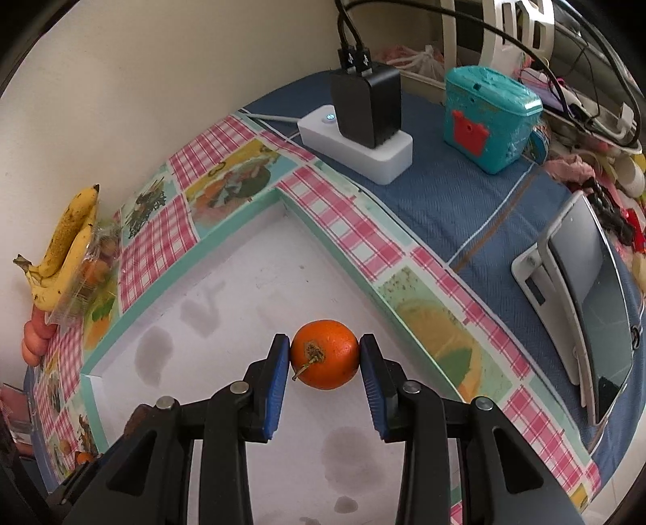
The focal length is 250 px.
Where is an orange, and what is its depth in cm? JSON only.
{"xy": [324, 355], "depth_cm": 10.5}
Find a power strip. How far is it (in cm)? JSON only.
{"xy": [355, 145], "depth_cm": 18.6}
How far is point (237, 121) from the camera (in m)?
0.300
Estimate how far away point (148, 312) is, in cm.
17.8
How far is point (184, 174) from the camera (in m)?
0.284
